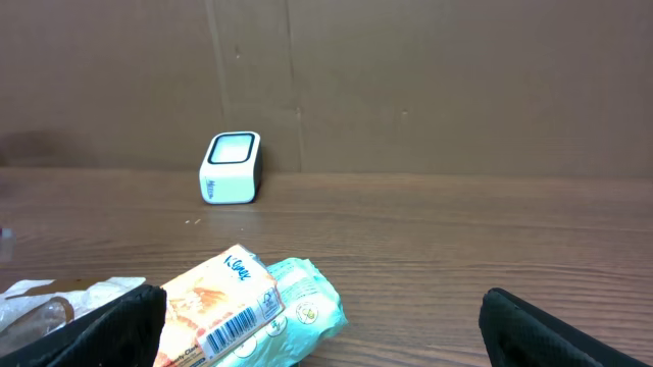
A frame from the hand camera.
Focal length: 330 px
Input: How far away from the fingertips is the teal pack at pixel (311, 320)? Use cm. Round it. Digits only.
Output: 10
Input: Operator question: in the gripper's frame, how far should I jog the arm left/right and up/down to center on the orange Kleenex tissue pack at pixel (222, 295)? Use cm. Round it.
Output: left: 6, down: 6
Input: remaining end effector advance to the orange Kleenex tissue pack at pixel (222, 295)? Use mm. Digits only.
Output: 67
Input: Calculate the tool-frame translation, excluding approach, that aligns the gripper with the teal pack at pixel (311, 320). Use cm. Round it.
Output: left: 1, down: 8
